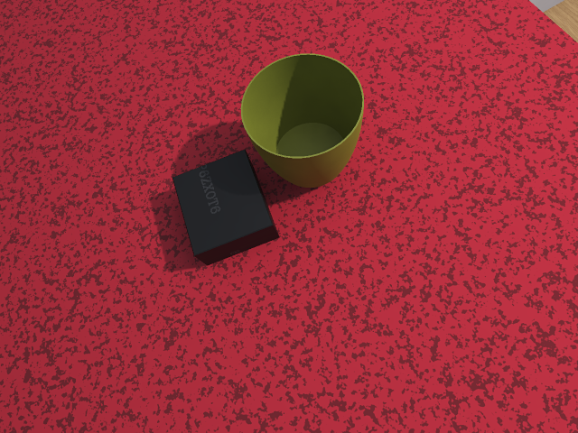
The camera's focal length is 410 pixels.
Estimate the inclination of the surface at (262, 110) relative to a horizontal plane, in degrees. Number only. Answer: 82
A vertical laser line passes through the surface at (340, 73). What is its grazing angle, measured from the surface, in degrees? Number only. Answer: 2
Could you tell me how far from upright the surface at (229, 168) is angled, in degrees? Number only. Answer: 90
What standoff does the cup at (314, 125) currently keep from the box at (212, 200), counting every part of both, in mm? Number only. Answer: 13
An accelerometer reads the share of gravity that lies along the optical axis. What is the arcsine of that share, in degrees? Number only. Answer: 68
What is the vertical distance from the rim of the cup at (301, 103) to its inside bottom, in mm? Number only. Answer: 82
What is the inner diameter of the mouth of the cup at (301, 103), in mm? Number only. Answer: 97
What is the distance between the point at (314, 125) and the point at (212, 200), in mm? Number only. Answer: 131
